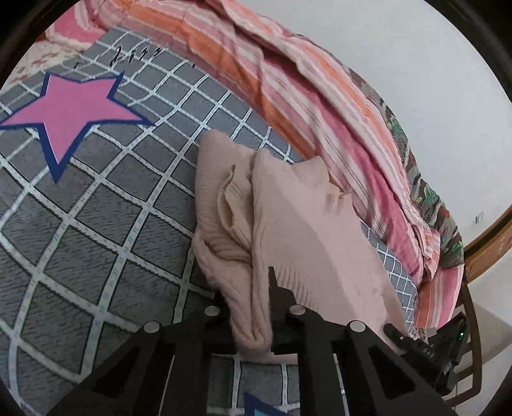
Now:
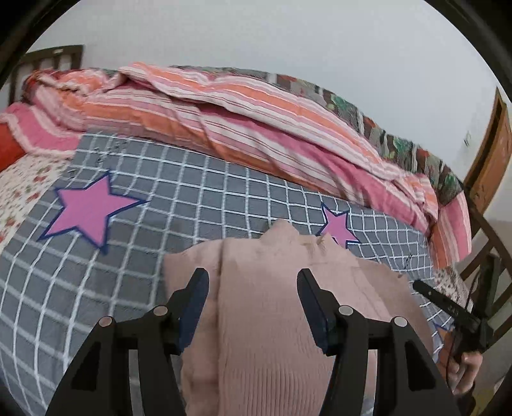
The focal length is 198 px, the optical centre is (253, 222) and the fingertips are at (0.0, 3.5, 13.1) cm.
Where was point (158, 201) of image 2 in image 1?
[169, 132]
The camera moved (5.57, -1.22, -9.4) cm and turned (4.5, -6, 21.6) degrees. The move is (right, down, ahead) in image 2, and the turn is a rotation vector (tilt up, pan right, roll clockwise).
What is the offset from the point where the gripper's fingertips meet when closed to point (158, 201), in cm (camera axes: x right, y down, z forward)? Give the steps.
In image 1: (169, 132)
Lens distortion: too large to triangulate
Depth by eye ~ 29.3 cm
Right of the camera ~ -15.3 cm
Down from the camera ~ -3.4 cm
From the fingertips = (right, down, depth) - fingertips = (-15.3, -3.4, 29.3) - (0.0, 3.5, 13.1) = (-15.3, -6.9, 16.2) cm
Between the fingers? no
